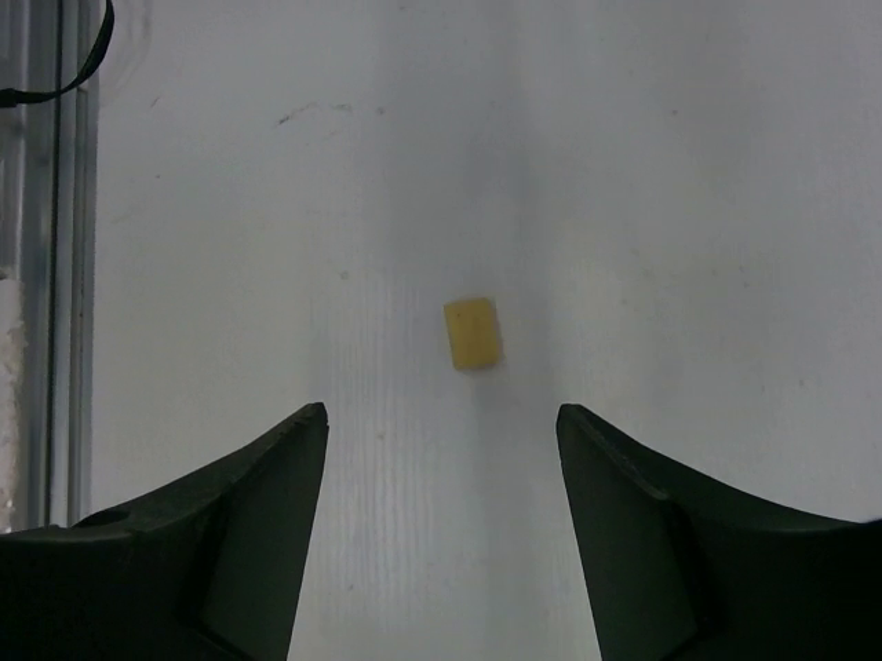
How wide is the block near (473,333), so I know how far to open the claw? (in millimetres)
The width of the block near (473,333) is 25 mm.
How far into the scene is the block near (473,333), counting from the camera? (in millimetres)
The block near (473,333) sits 260 mm from the camera.
